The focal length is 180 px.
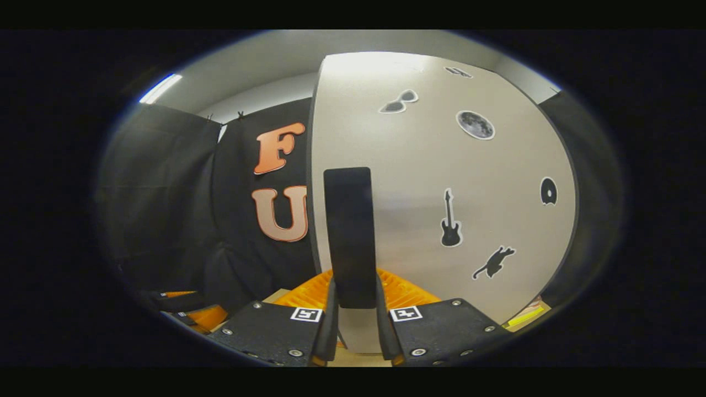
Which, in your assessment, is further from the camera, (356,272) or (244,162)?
(244,162)

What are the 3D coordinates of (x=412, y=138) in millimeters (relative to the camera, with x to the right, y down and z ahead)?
(54, -67, 144)

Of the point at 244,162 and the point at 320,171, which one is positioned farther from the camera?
the point at 244,162

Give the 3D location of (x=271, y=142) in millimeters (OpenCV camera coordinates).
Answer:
(-385, -320, 711)

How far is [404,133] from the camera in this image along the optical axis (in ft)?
0.478

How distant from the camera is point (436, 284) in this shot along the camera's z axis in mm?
136

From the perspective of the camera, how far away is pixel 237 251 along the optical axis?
73.0cm

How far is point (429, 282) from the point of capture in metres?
0.138

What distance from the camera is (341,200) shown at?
0.380 feet

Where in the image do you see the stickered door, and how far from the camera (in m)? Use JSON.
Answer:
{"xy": [441, 165], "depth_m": 0.140}

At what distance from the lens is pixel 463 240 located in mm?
136

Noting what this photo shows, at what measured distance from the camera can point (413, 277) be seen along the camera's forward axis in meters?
0.139

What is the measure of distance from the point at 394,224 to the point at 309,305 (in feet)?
0.318

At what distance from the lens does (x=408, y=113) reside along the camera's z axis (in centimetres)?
14.6

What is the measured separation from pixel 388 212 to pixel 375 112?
109 millimetres

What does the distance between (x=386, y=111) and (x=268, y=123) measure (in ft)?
2.686

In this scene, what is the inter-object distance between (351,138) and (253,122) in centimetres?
89.1

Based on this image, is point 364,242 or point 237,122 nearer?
point 364,242
